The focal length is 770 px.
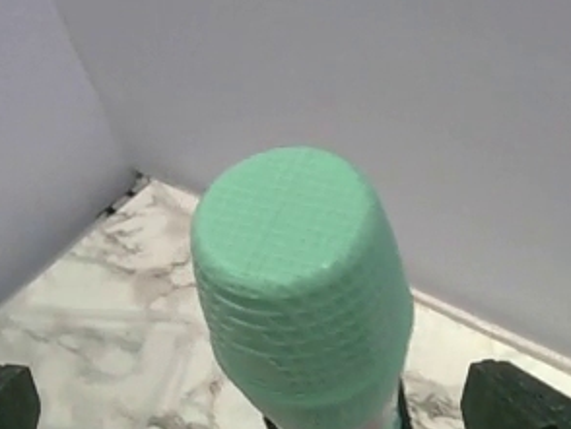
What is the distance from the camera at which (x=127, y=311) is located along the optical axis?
689 millimetres

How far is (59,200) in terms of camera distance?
80.8 centimetres

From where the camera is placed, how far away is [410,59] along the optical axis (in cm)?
48.6

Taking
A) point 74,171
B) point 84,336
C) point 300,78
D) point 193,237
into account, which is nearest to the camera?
point 193,237

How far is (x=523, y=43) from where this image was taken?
423 mm

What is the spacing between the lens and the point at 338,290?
13.2 centimetres

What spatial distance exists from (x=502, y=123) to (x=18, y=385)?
1.269ft

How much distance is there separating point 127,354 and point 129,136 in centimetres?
27.0

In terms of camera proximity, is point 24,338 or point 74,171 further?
point 74,171

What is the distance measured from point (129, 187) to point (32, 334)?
23.6 centimetres

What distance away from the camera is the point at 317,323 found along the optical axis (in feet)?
0.439

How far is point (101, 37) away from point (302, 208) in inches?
24.93

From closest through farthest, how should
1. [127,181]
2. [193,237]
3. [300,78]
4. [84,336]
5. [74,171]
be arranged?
[193,237] → [300,78] → [84,336] → [74,171] → [127,181]

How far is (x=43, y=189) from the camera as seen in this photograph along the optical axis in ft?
2.588

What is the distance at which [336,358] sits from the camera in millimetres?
142

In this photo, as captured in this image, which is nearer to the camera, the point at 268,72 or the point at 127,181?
the point at 268,72

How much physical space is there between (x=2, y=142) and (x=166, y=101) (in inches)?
6.51

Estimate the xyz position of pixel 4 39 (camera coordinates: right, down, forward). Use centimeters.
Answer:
(-25.8, -15.9, 71.1)

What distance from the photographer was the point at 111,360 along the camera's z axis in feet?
2.134

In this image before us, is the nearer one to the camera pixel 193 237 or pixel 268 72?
pixel 193 237

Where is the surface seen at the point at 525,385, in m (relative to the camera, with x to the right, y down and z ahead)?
(0.039, 0.028, 0.122)

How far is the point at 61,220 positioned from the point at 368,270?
728 mm

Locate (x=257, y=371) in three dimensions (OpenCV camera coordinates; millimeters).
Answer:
(-5, 30, 146)
